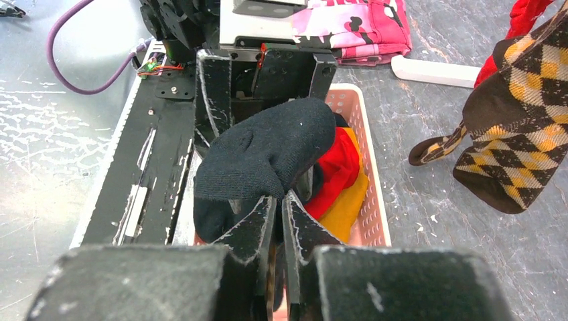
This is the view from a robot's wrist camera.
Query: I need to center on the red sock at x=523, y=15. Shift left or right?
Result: right
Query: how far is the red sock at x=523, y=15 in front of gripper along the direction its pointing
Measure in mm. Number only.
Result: 223
